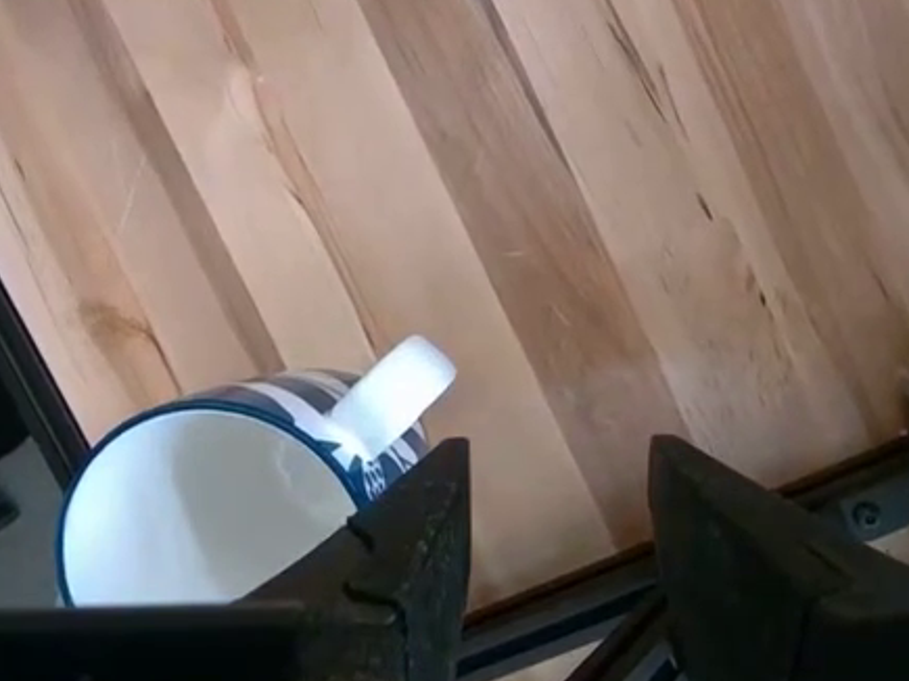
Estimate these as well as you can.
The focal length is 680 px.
Tallying items from right to left across the image, does the white blue-rimmed mug get tallied before the handle?
No.
If the white blue-rimmed mug and the handle swapped places, which one would move rightward in the picture, the white blue-rimmed mug or the handle?
The white blue-rimmed mug.
